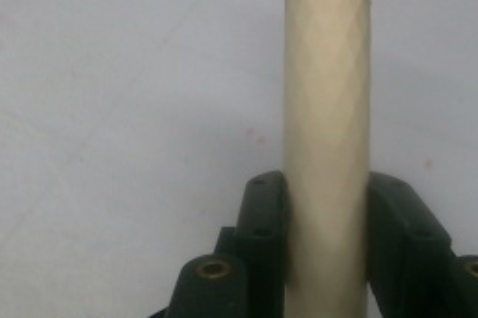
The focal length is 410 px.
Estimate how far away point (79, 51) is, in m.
0.190
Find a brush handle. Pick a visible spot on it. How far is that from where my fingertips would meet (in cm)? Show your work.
Where the fingertips would meet: pixel (323, 218), depth ≈ 11.2 cm
Brush handle: pixel (326, 159), depth ≈ 9.2 cm
Forward = object depth - fingertip depth = 9.2 - 11.2 = -2.0 cm
Right of the fingertips ≈ -0.1 cm
Down from the fingertips ≈ -1.5 cm
Total distance = √(forward² + right² + down²) = √((-2.0)² + (-0.1)² + (-1.5)²) = 2.5 cm
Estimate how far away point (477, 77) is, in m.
0.194
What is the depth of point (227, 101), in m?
0.180
